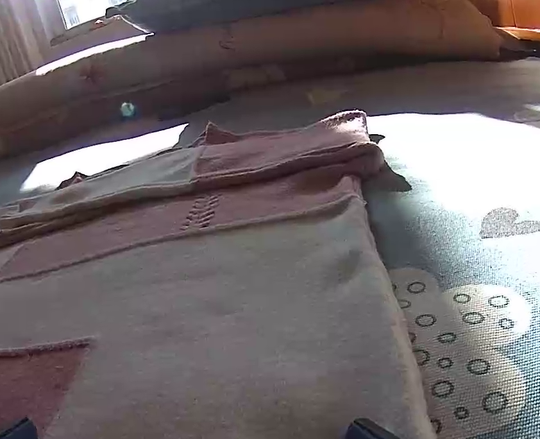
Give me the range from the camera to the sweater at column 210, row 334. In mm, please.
210 mm
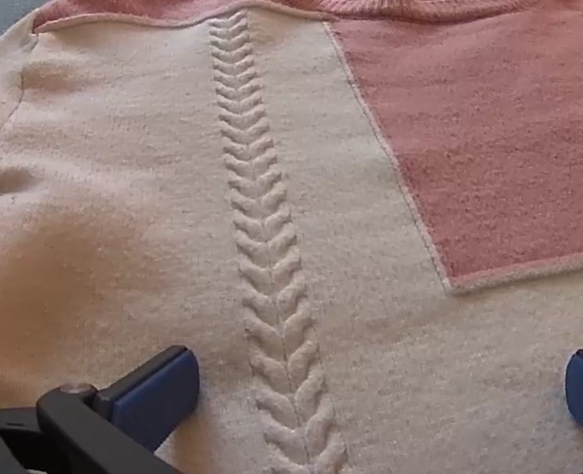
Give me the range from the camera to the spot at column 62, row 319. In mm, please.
161 mm
